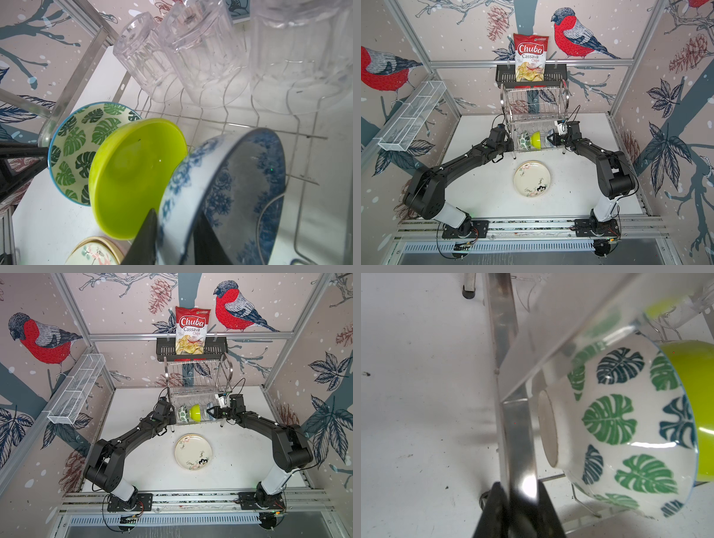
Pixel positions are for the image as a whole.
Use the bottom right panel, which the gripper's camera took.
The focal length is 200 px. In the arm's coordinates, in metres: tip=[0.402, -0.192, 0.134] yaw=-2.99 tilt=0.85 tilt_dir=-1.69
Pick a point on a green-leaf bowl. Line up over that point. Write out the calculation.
Green-leaf bowl: pixel (621, 424)
Where the gripper would land: (515, 491)
Offset right in the picture ≈ 0.050 m
Offset up in the picture ≈ 0.028 m
Picture right, in the arm's axes = (cos(yaw), sin(yaw)) = (cos(-2.99), sin(-2.99)) = (-0.989, -0.151)
Picture up, in the arm's axes = (-sin(yaw), cos(yaw)) = (0.151, -0.989)
Move = offset right × picture right + offset up × picture up = 0.050 × (-0.989, -0.151) + 0.028 × (0.151, -0.989) = (-0.045, -0.035) m
Target = tip + move = (0.402, -0.192) + (-0.045, -0.035) = (0.357, -0.227) m
Distance to move = √((-0.045)² + (-0.035)²) = 0.057 m
Lined up before the move (within 0.02 m)? 0.057 ≥ 0.02, so no
